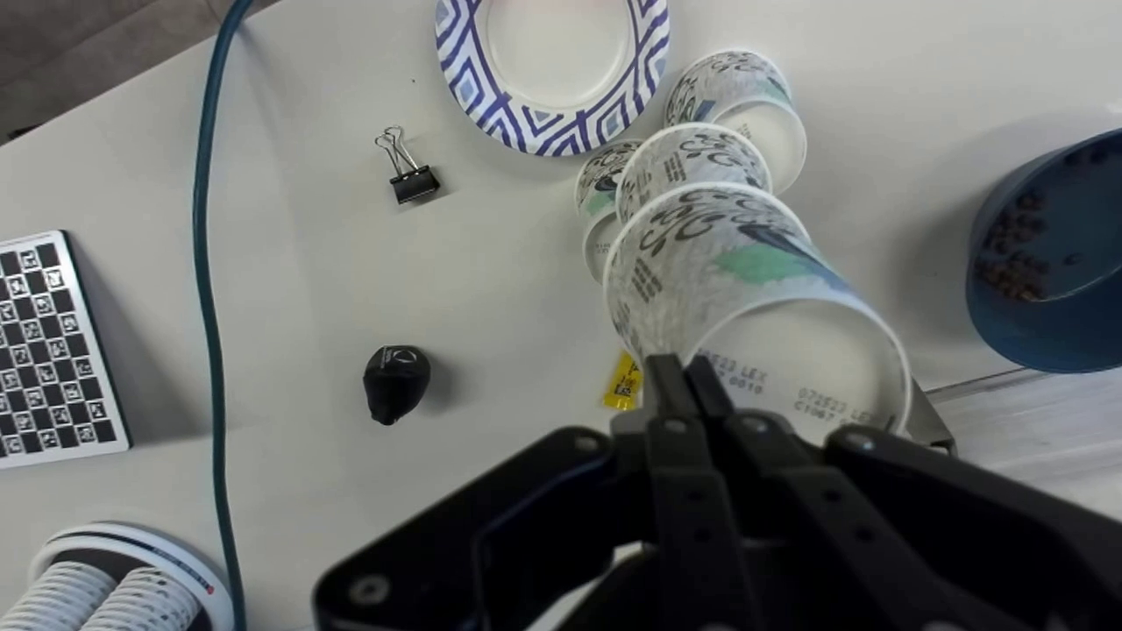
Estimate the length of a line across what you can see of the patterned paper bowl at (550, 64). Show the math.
True size ≈ 14.4 cm
Edges: (445, 77), (661, 77)
Apparent size = 661 - 445 = 216 px
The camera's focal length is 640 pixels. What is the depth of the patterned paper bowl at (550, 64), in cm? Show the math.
Distance from the camera = focal length * true size / apparent size = 640 * 14.4 / 216 = 42.7 cm
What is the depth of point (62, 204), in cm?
54.8
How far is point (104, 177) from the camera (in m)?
0.533
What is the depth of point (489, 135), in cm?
48.5
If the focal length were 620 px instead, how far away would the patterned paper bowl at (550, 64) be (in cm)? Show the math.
Distance from the camera = focal length * true size / apparent size = 620 * 14.4 / 216 = 41.3 cm
